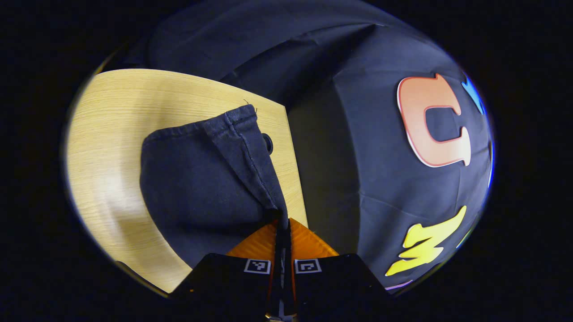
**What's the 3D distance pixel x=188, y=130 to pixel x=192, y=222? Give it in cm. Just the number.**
13.0

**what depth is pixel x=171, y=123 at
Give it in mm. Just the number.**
142

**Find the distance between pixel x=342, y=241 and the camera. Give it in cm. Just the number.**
41.4

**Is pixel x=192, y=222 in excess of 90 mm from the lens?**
Yes.

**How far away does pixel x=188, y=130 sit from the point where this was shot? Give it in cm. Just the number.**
14.9

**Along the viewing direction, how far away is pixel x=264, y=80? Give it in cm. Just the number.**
49.4

